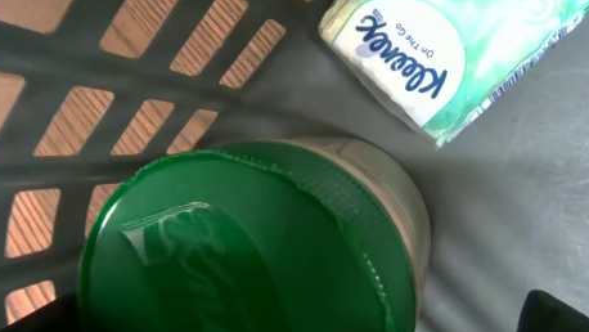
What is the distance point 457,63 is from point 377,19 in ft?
0.082

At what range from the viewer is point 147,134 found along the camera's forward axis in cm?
12.6

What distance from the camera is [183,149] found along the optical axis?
146 millimetres

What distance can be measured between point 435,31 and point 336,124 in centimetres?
4.9

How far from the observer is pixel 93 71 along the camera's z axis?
3.73 inches

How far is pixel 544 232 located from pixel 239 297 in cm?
10.4

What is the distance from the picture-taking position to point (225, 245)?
0.076 metres

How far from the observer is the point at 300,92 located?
151 millimetres

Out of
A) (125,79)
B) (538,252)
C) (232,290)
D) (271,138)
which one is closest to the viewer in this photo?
(232,290)

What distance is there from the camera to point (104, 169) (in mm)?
122

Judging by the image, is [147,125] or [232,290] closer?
[232,290]

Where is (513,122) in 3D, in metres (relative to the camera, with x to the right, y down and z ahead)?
(0.069, -0.014, 0.131)

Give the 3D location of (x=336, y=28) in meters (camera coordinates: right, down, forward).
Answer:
(0.012, -0.040, 0.123)

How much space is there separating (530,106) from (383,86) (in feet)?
0.157

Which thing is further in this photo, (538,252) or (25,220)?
(538,252)

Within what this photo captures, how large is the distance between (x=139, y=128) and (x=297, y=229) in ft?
0.227

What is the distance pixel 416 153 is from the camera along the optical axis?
0.142m

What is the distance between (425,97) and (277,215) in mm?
65

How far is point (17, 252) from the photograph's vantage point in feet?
0.352

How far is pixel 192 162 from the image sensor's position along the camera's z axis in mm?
77

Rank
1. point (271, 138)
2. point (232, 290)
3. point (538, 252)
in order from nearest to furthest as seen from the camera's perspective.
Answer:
point (232, 290), point (538, 252), point (271, 138)

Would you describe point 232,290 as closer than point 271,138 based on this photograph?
Yes

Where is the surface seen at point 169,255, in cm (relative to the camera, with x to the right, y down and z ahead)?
(-2.4, 1.7, 7.8)
